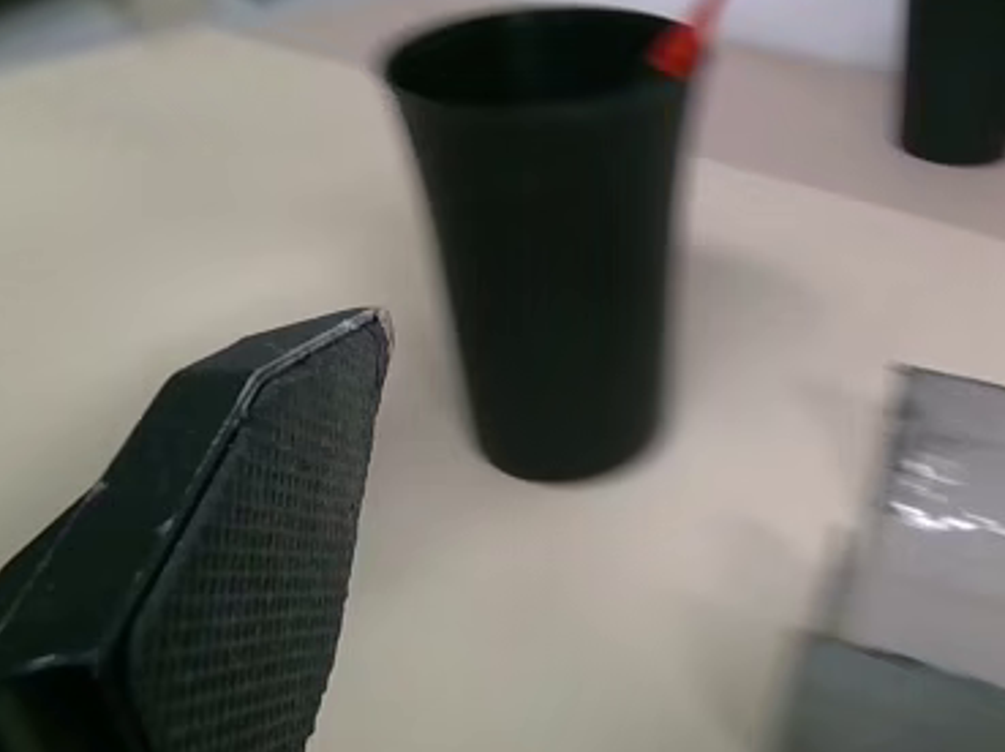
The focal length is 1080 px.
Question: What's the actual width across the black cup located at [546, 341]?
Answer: Roughly 5.9 centimetres

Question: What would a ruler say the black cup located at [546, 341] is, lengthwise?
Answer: Roughly 12.7 centimetres

